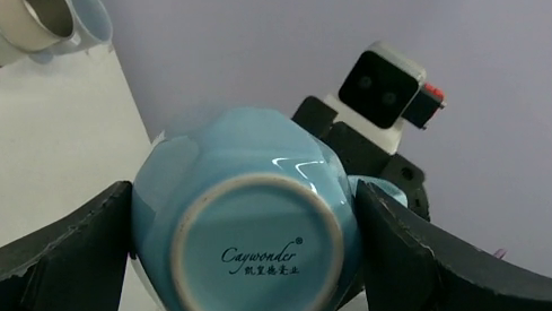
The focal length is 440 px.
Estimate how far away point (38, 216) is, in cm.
48.3
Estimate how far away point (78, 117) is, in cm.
62.0
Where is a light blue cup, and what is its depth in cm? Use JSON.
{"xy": [247, 242], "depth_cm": 11.5}
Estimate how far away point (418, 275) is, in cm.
8.7
